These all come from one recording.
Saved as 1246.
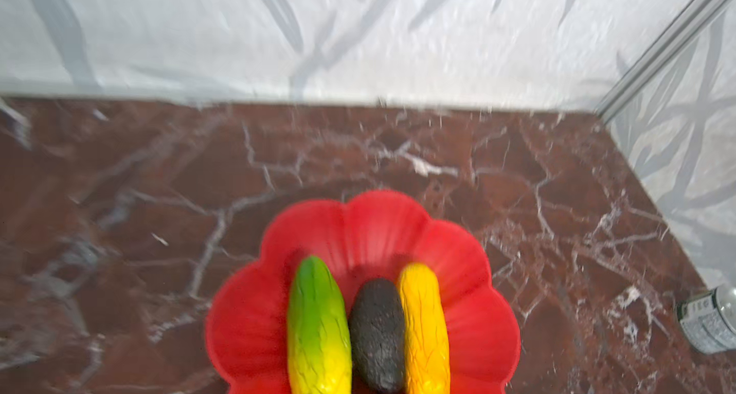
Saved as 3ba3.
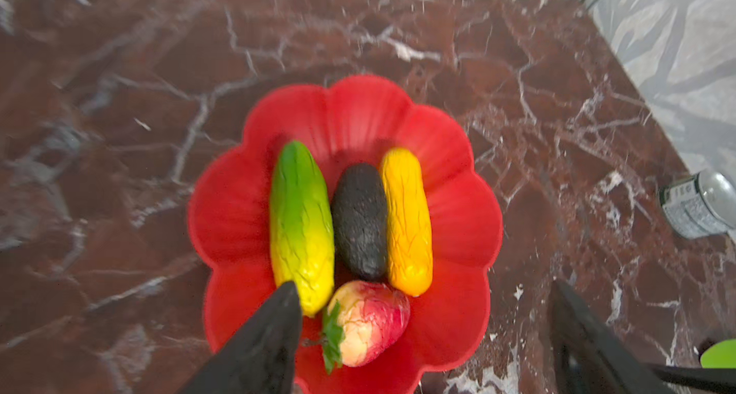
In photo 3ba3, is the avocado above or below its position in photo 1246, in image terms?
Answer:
above
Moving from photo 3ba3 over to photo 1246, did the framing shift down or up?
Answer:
up
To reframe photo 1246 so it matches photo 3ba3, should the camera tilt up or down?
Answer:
down
